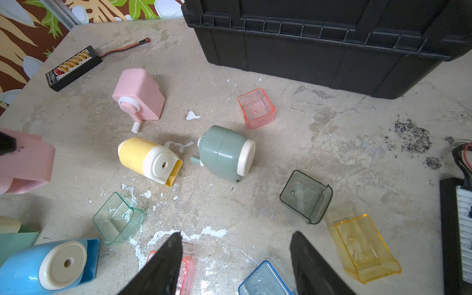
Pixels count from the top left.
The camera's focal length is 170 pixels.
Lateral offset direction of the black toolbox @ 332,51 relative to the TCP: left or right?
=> Right.
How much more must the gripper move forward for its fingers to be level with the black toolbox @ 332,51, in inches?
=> Approximately 8.9 inches.
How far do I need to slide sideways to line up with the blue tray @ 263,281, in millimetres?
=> 37 millimetres to the right.
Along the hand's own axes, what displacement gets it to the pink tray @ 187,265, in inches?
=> 2.8 inches to the left, 6.5 inches down, 3.2 inches forward.
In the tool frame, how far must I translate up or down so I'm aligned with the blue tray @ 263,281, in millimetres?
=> 161 millimetres down.
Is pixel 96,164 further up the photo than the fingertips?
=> Yep.
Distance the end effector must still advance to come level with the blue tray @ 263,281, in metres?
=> Approximately 0.061 metres.
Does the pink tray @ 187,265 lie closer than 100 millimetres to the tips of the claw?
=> Nope.
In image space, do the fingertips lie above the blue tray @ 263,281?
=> Yep.
